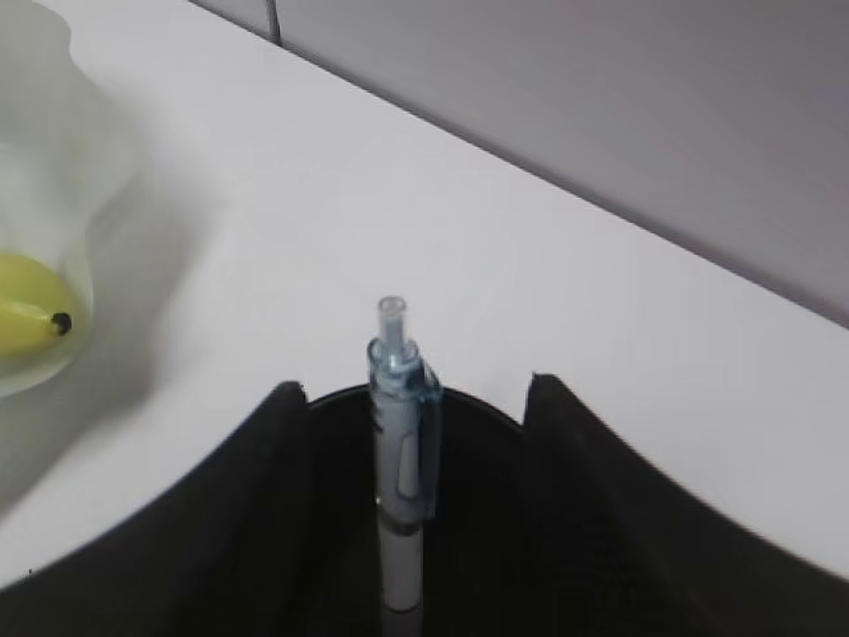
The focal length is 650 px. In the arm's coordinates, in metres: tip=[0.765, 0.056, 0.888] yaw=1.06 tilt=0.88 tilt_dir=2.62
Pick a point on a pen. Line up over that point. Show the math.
Pen: at (399, 493)
Where the gripper would land: (419, 451)
Offset right in the image ≈ -0.004 m
Offset up in the image ≈ -0.007 m
Image right, in the arm's axes = (cos(yaw), sin(yaw)) = (cos(1.06), sin(1.06)) = (0.489, 0.872)
Image up, in the arm's axes = (-sin(yaw), cos(yaw)) = (-0.872, 0.489)
Move = offset right * image right + offset up * image up = -0.004 * (0.489, 0.872) + (-0.007) * (-0.872, 0.489) = (0.004, -0.007) m
New position = tip + move = (0.765, 0.056) + (0.004, -0.007) = (0.769, 0.049) m
Distance to move = sqrt(0.004^2 + (-0.007)^2) = 0.008 m
Lined up before the move (within 0.02 m)? 0.008 < 0.02, so yes
